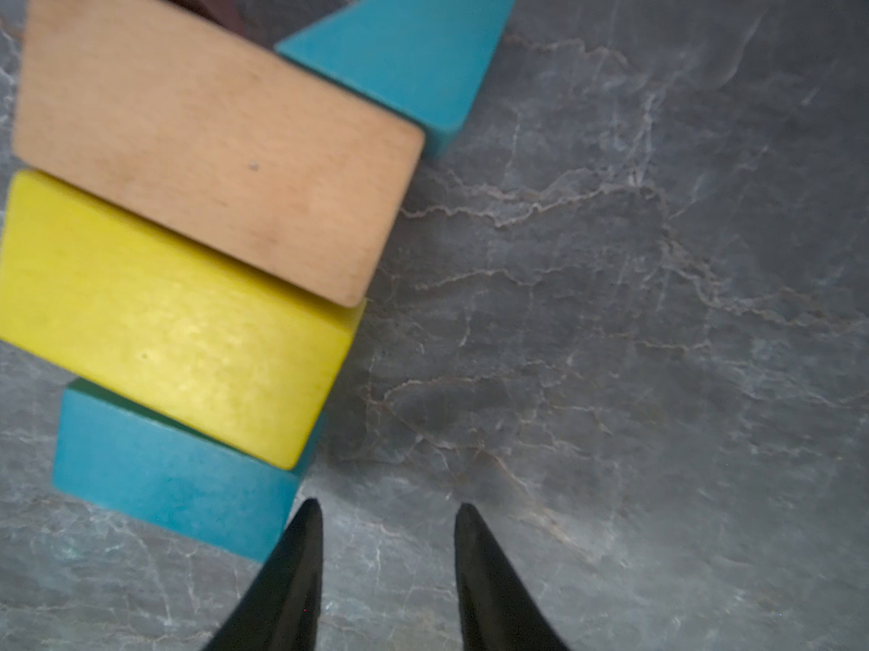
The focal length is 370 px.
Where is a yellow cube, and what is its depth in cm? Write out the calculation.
Position in the image: (128, 304)
Opposite edges: (127, 397), (190, 241)
Span in the image = sqrt((190 - 127)^2 + (397 - 241)^2) = 168 px
Physical span ≈ 3.0 cm
Distance = focal length * physical span / span in the image = 370 * 3.0 / 168 = 6.6 cm
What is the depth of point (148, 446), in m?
0.074
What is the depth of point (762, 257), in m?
0.088
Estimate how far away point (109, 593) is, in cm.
11.9
